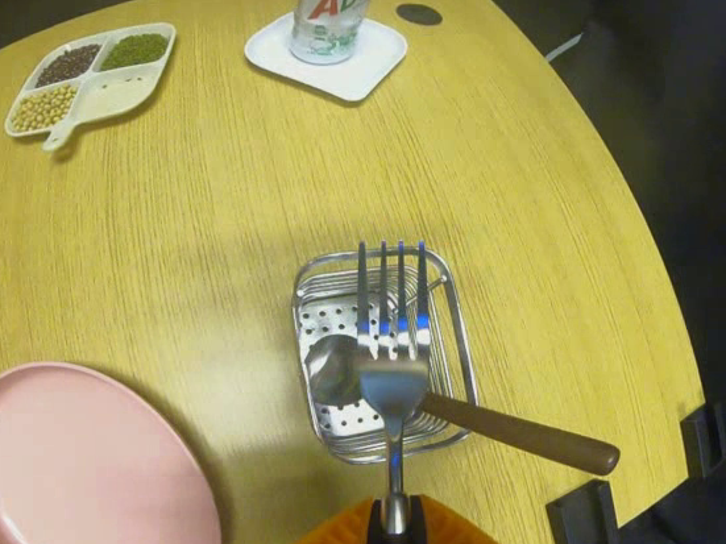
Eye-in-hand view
estimated depth of the yellow wood-grain table at (233,200): 0.306 m
estimated depth of the point at (59,436): 0.210 m
sensor-to-point at (165,535) distance: 0.201 m
the point at (123,59) depth value: 0.328 m
distance camera to the point at (503,426): 0.147 m
true distance the yellow wood-grain table at (233,200) to the point at (503,426): 0.252 m
